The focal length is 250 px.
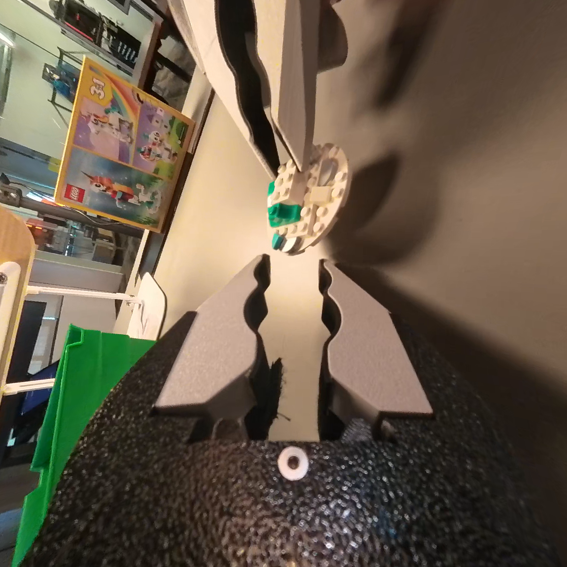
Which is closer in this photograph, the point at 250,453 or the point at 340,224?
the point at 250,453

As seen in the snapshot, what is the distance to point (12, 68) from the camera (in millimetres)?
4076

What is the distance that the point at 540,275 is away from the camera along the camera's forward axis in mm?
84

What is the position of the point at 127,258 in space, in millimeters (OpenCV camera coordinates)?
(-2872, -464, 4781)

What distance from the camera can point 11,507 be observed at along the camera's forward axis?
5.269 feet

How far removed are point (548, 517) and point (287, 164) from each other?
0.541 feet

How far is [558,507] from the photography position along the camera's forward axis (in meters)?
0.071

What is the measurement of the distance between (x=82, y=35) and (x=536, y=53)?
21.325 feet

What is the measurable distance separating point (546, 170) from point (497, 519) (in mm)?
108

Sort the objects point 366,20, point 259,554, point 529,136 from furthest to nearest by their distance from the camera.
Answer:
point 366,20 → point 529,136 → point 259,554

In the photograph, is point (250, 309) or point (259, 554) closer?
point (259, 554)

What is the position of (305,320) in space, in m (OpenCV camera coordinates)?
(0.014, 0.024, 0.161)

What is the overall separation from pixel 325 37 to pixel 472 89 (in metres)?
0.072

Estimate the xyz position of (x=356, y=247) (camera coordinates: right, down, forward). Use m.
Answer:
(0.041, -0.020, 0.142)

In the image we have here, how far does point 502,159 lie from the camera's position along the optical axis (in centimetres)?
9.8

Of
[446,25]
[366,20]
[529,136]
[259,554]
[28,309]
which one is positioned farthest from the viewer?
[28,309]

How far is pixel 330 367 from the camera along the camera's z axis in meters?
0.073

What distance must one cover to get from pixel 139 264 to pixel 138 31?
6373 mm

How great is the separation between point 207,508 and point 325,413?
0.345 feet

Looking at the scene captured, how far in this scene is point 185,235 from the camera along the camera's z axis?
0.361m

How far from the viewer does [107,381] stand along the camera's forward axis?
0.715 feet

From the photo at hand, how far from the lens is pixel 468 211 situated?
104 mm

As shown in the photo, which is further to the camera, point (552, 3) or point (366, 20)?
point (366, 20)
